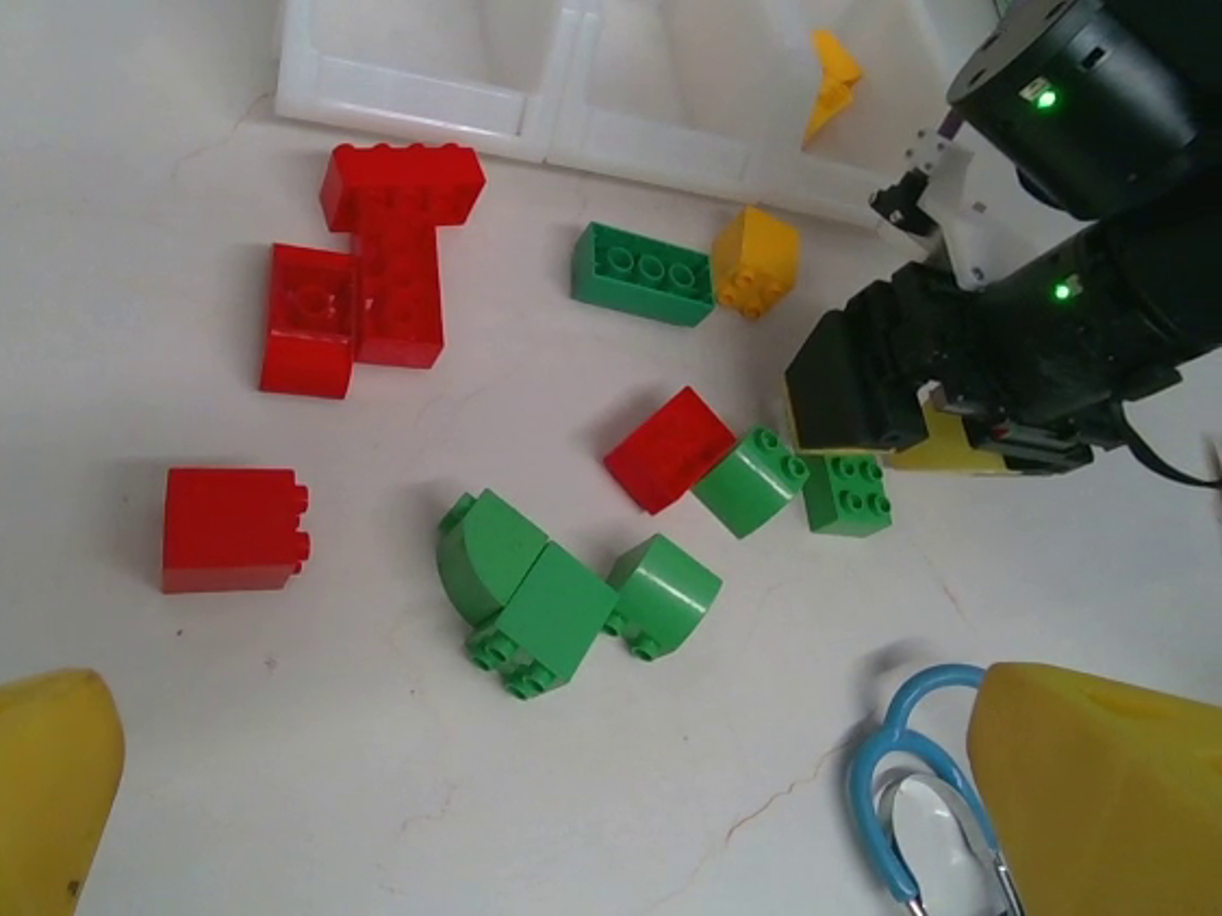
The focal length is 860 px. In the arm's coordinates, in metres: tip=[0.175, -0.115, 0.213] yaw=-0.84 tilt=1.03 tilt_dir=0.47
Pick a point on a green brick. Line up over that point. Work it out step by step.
Green brick: pixel (641, 274)
Going straight down, the gripper lands at: (278, 820)
Error right in the image ≈ 0.126 m
Error up in the image ≈ 0.223 m
Image right, in the arm's axes = (cos(yaw), sin(yaw)) = (cos(-0.84), sin(-0.84)) = (0.667, -0.745)
Image up, in the arm's axes = (-sin(yaw), cos(yaw)) = (0.745, 0.667)
Move = error right * image right + error up * image up = 0.126 * (0.667, -0.745) + 0.223 * (0.745, 0.667) = (0.250, 0.055) m
New position = tip + move = (0.175, -0.115) + (0.250, 0.055) = (0.425, -0.060) m
Length of the move = sqrt(0.250^2 + 0.055^2) = 0.256 m
Lined up already (within 0.02 m)? 0.256 >= 0.02, so no
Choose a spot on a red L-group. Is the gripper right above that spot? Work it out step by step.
Red L-group: pixel (376, 265)
Going straight down, the gripper lands at: (278, 820)
Error right in the image ≈ 0.007 m
Error up in the image ≈ 0.194 m
Image right, in the arm's axes = (cos(yaw), sin(yaw)) = (cos(-0.84), sin(-0.84)) = (0.667, -0.745)
Image up, in the arm's axes = (-sin(yaw), cos(yaw)) = (0.745, 0.667)
Move = error right * image right + error up * image up = 0.007 * (0.667, -0.745) + 0.194 * (0.745, 0.667) = (0.149, 0.124) m
New position = tip + move = (0.175, -0.115) + (0.149, 0.124) = (0.324, 0.009) m
Length of the move = sqrt(0.149^2 + 0.124^2) = 0.194 m
Lined up (within 0.02 m)? 0.194 >= 0.02, so no
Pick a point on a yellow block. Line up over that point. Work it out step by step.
Yellow block: pixel (756, 261)
Going straight down, the gripper lands at: (278, 820)
Error right in the image ≈ 0.185 m
Error up in the image ≈ 0.242 m
Image right, in the arm's axes = (cos(yaw), sin(yaw)) = (cos(-0.84), sin(-0.84)) = (0.667, -0.745)
Image up, in the arm's axes = (-sin(yaw), cos(yaw)) = (0.745, 0.667)
Move = error right * image right + error up * image up = 0.185 * (0.667, -0.745) + 0.242 * (0.745, 0.667) = (0.304, 0.024) m
New position = tip + move = (0.175, -0.115) + (0.304, 0.024) = (0.479, -0.091) m
Length of the move = sqrt(0.304^2 + 0.024^2) = 0.305 m
Lined up already (within 0.02 m)? 0.305 >= 0.02, so no
